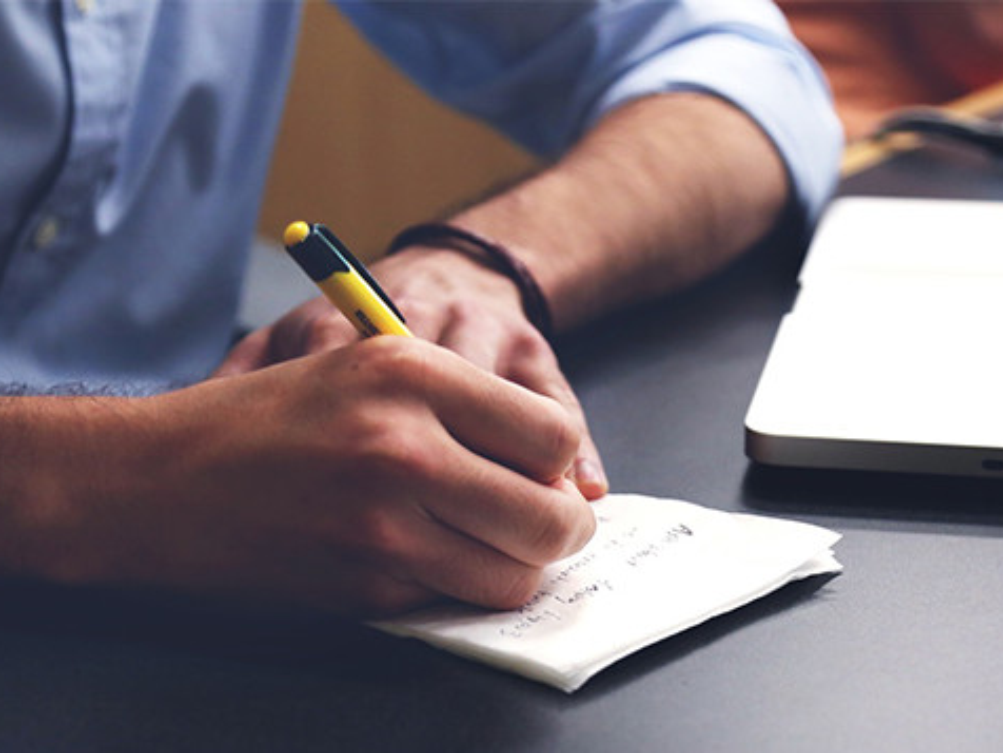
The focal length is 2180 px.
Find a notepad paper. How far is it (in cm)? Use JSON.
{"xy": [631, 587], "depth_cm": 72.3}
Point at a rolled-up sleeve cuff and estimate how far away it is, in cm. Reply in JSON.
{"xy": [757, 95], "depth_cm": 110.2}
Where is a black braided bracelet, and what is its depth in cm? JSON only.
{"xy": [487, 258], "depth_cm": 94.3}
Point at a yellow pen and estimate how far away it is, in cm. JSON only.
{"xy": [344, 281], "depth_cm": 73.7}
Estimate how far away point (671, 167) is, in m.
1.033
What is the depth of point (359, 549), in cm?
69.9
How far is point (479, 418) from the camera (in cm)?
70.3
